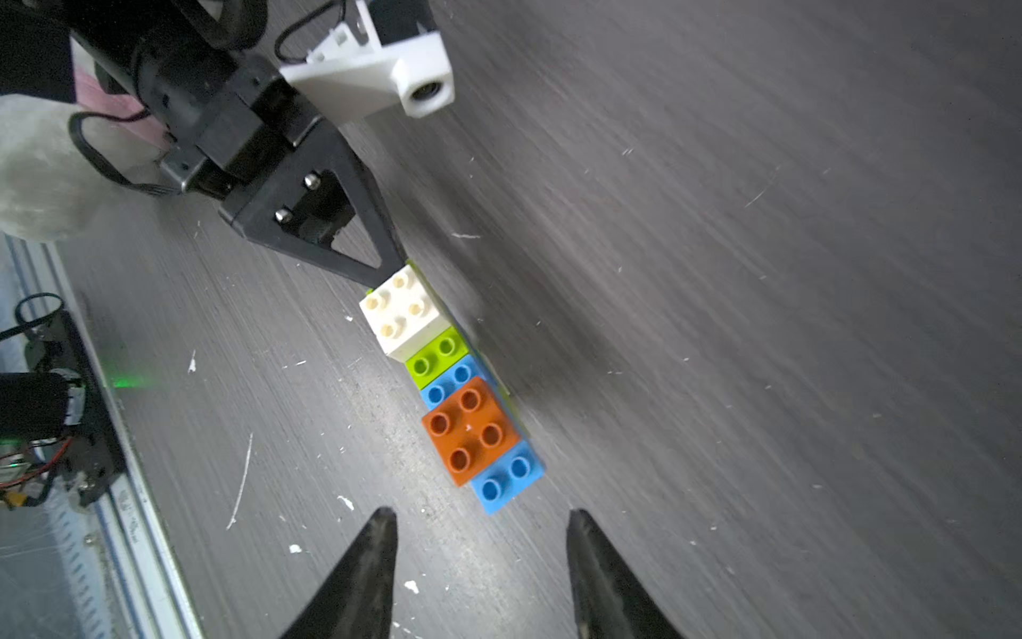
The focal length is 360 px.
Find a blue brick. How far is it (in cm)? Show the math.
Location: (512, 473)
Endpoints: (479, 499), (535, 456)
Span in pixels = √((535 - 479)² + (499 - 456)²) = 71 px
Actual span ≈ 2.9 cm
Distance from the camera = focal length · actual span / span in pixels = 360 · 2.9 / 71 = 14.7 cm
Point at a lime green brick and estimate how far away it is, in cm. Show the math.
Location: (448, 347)
Endpoints: (411, 376), (462, 337)
Span in pixels = √((462 - 411)² + (376 - 337)²) = 64 px
Actual span ≈ 3.0 cm
Distance from the camera = focal length · actual span / span in pixels = 360 · 3.0 / 64 = 16.9 cm
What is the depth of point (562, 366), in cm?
24.2
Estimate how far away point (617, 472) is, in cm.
22.5
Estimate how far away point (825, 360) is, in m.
0.202
